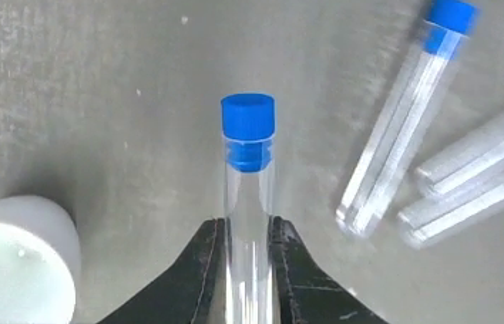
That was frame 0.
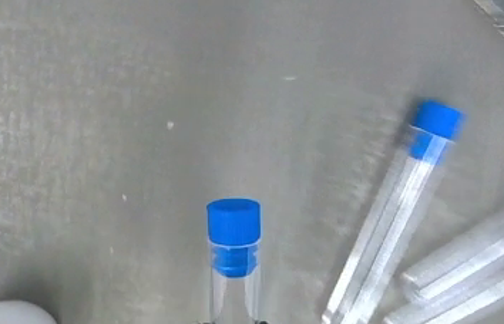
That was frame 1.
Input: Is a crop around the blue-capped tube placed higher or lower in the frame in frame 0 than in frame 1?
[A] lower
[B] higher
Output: B
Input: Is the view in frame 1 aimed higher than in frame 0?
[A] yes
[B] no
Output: A
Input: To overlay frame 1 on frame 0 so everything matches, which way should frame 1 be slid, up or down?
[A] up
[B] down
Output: A
